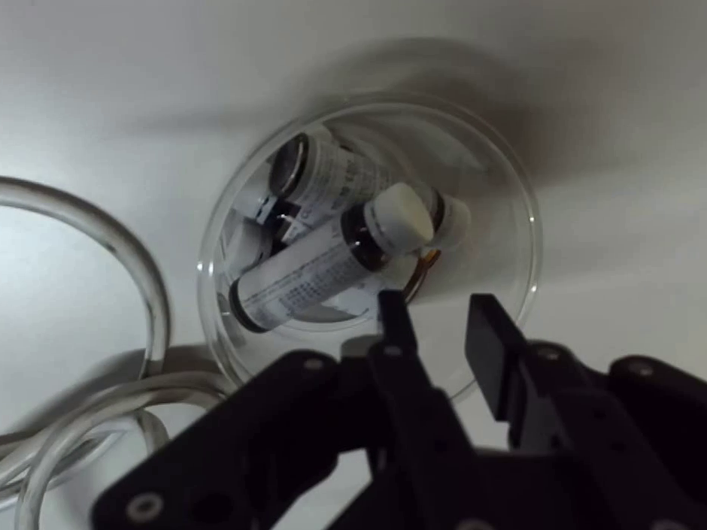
Of the surface at (659, 78) and the topmost small bottle at (304, 275), the lower depth value goes to the topmost small bottle at (304, 275).
From where the picture was taken, the surface at (191, 288) is about 23.6 cm away.
The surface at (665, 327) appears at a camera distance of 33.3 cm.
Weighing the surface at (150, 101) against the surface at (570, 95) for camera distance, the nearer is the surface at (150, 101).
The scene depth at the surface at (280, 119) is 22.6 cm.
The surface at (191, 288) and the topmost small bottle at (304, 275) are 7.1 cm apart.
